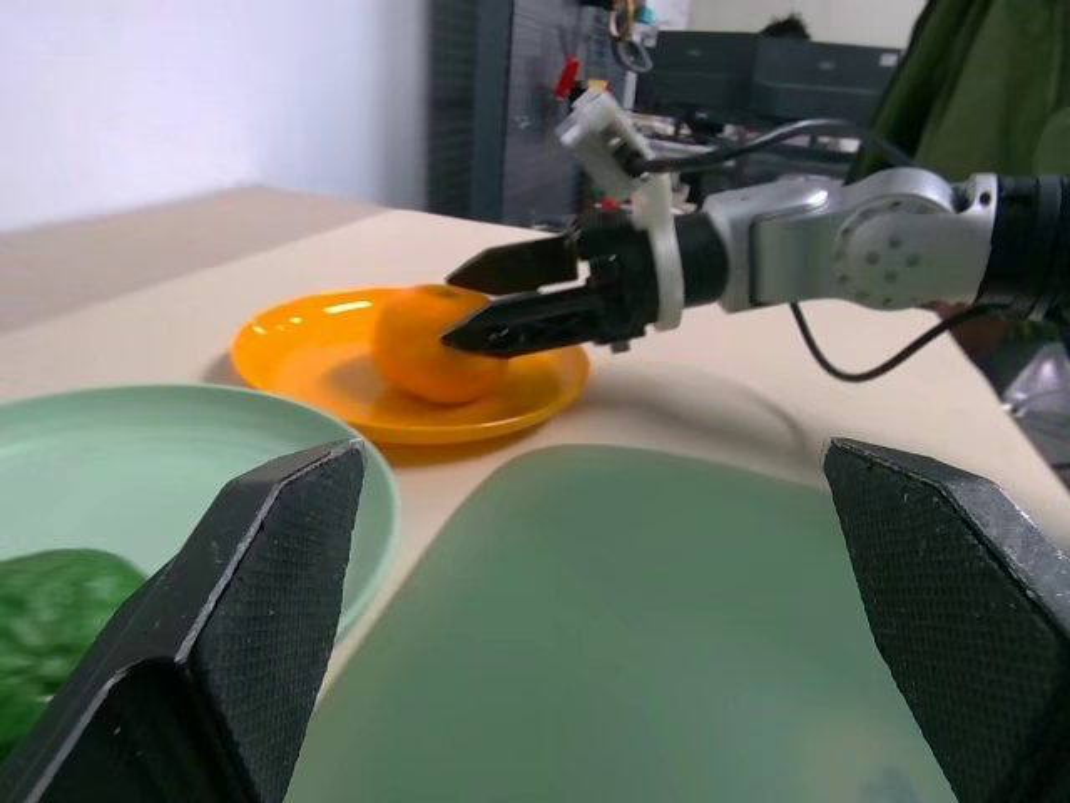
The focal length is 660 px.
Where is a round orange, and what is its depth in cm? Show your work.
Position in the image: (433, 345)
Edge pixels: (417, 286), (456, 406)
Span in the image = sqrt((456 - 417)**2 + (406 - 286)**2) = 126 px
Physical span ~ 6.4 cm
Depth = focal length * physical span / span in the image = 660 * 6.4 / 126 = 33.5 cm
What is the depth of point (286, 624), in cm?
7.4
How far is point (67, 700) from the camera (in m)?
0.054
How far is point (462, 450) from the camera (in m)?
0.314
